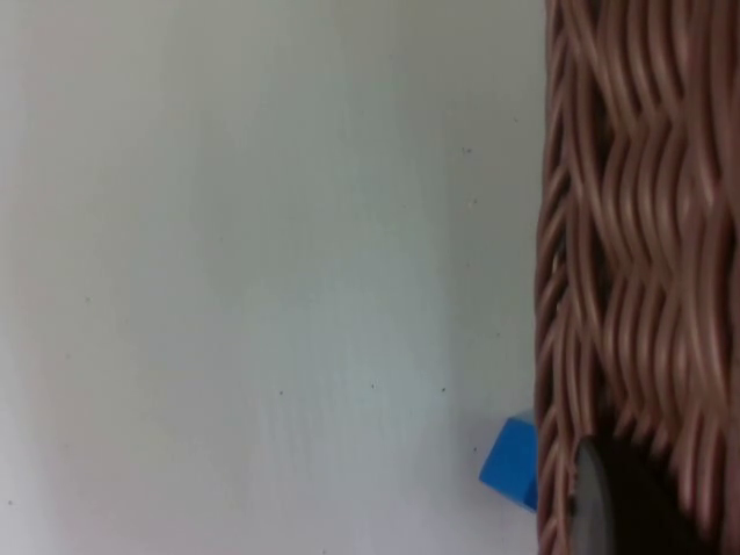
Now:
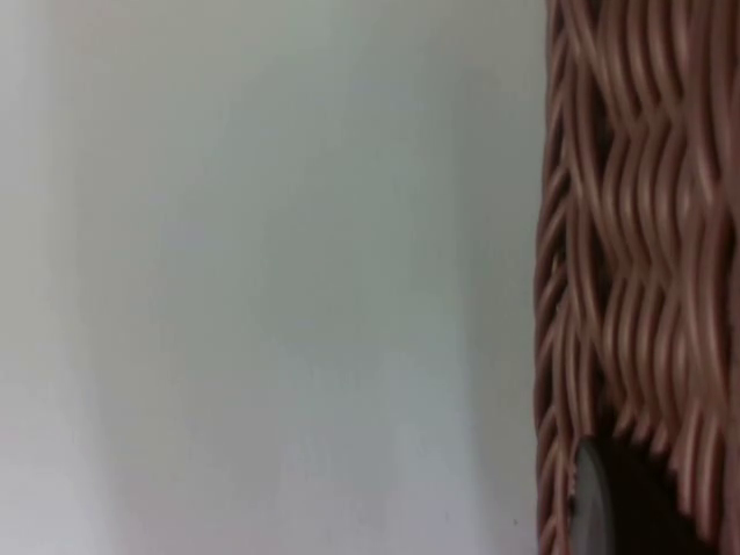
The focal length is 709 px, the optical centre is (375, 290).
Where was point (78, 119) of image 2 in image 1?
out of view
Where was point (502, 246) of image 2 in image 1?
[429, 101]
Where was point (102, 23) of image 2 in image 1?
out of view
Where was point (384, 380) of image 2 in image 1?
[303, 248]
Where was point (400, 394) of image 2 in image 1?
[322, 262]
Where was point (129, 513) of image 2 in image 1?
[23, 394]
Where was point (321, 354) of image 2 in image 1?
[232, 220]
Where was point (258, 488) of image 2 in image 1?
[168, 363]
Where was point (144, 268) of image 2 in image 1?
[15, 121]
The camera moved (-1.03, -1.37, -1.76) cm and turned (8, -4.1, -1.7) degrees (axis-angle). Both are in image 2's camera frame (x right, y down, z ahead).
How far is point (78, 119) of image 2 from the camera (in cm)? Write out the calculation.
In image 1: out of view, so can't triangulate
Depth ~ 22.4 cm
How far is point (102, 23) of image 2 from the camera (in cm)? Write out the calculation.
In image 1: out of view, so can't triangulate
Depth ~ 22.8 cm
